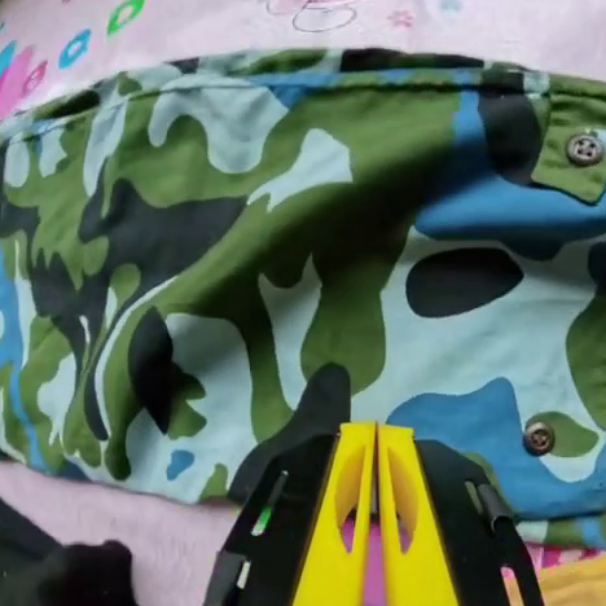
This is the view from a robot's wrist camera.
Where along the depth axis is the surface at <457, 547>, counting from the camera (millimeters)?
58 millimeters
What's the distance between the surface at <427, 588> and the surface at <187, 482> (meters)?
0.216 meters
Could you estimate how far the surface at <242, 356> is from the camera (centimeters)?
22.3 centimeters
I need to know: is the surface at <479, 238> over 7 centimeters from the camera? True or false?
true
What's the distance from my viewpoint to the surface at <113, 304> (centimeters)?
25.4 centimeters
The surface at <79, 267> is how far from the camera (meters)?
0.271 meters
